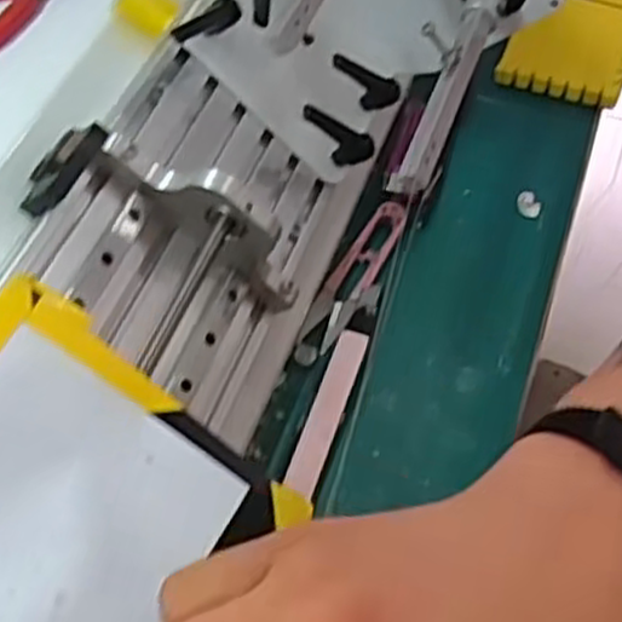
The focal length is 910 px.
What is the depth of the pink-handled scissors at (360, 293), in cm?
50.8
